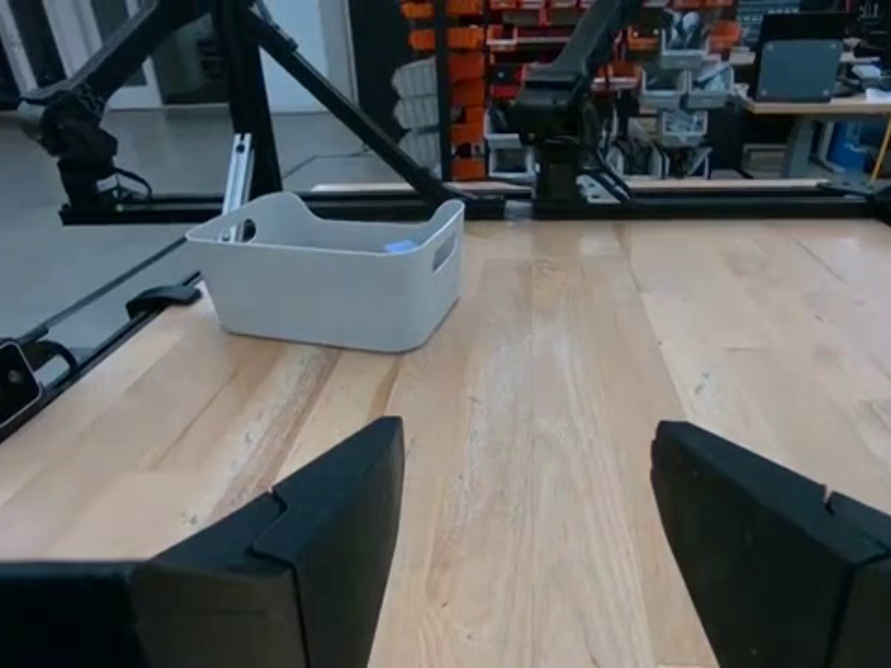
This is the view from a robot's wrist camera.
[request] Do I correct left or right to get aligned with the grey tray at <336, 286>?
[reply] left
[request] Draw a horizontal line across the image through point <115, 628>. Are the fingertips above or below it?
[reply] above
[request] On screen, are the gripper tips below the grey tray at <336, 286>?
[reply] yes
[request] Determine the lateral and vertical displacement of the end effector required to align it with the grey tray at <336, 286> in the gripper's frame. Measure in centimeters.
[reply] left by 10.6 and down by 6.3
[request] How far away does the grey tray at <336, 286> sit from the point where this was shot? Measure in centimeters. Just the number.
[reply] 44.0
